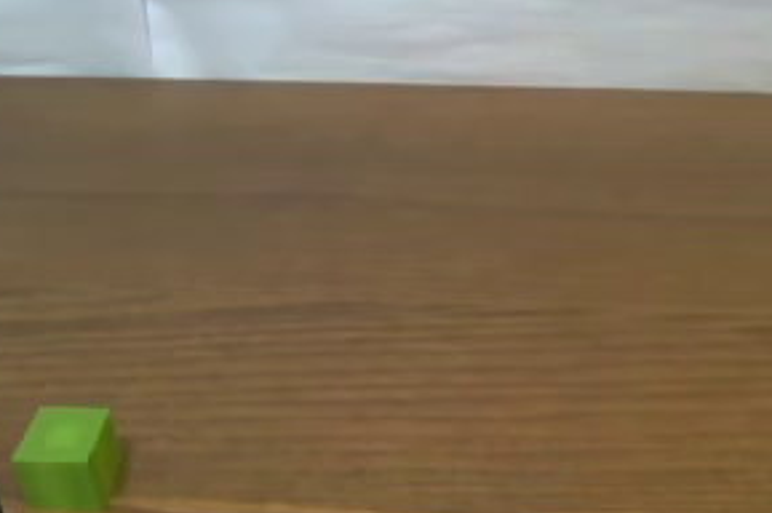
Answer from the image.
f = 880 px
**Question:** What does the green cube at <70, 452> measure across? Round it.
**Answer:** 4 cm.

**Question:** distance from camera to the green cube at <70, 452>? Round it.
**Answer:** 30 cm.

